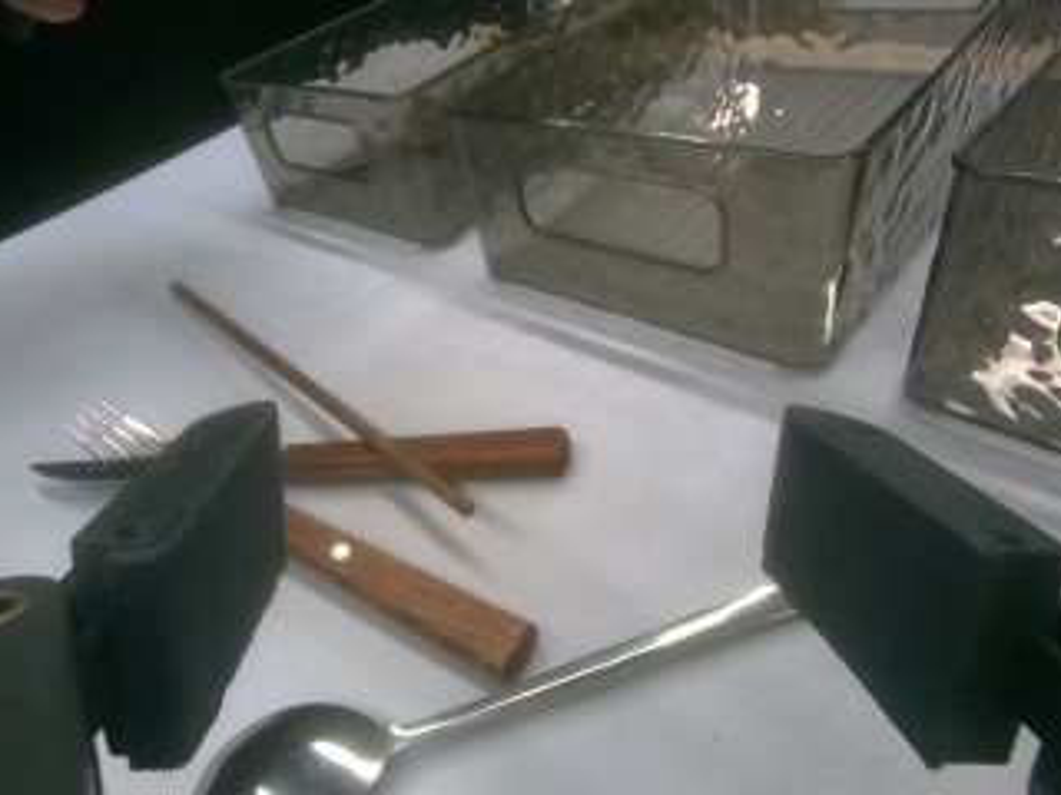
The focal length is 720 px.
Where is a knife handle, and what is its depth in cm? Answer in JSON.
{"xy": [472, 627], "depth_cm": 18.4}
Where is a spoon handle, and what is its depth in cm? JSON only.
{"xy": [750, 611], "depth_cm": 18.2}
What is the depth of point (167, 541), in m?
0.064
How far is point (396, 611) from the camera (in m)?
0.194
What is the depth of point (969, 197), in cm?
17.2
